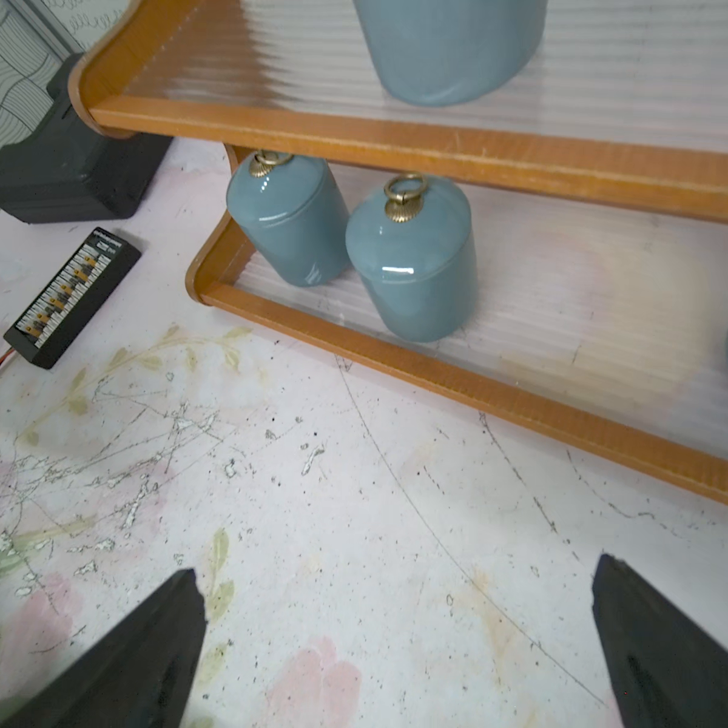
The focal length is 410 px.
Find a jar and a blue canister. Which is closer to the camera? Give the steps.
Jar: pixel (410, 229), depth ~ 22.1 cm
Blue canister: pixel (285, 203), depth ~ 26.7 cm
Comparison: 22.1 < 26.7
Closer to the camera: jar
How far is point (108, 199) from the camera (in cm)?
44.7
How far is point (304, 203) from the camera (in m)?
0.27
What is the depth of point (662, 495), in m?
0.23
